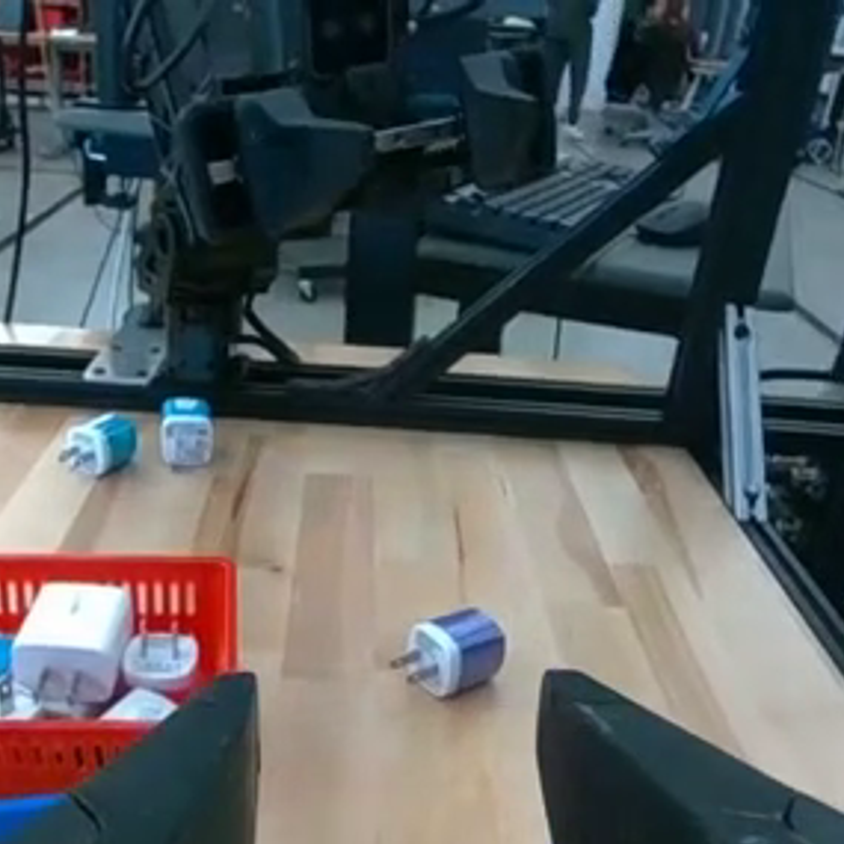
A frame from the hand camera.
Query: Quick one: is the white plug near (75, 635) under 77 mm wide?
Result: Yes
